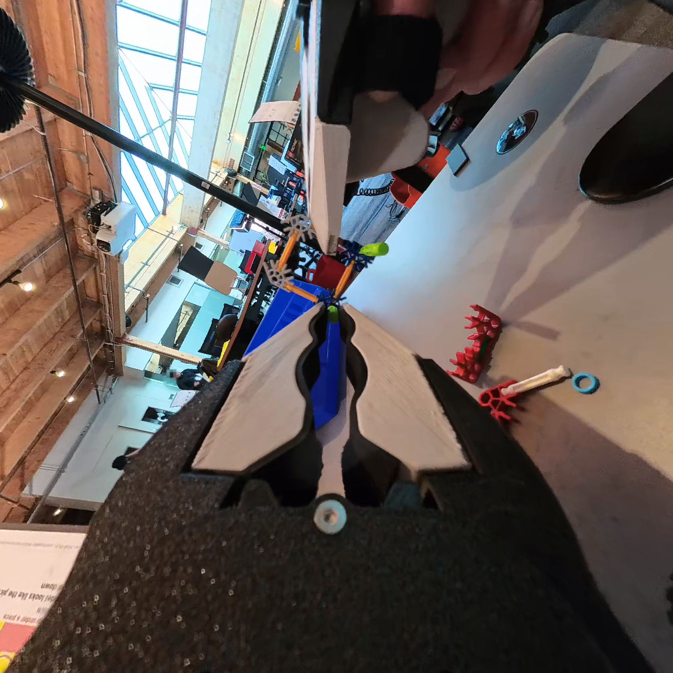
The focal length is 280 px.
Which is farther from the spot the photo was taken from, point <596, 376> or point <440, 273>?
point <440, 273>

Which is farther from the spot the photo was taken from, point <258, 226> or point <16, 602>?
point <258, 226>

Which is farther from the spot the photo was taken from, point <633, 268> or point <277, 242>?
point <277, 242>

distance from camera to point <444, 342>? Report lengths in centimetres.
approximately 23 centimeters

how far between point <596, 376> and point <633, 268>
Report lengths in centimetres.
approximately 5 centimeters

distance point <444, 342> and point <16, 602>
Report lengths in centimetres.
approximately 40 centimeters

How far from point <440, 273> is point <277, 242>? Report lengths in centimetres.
approximately 305 centimeters

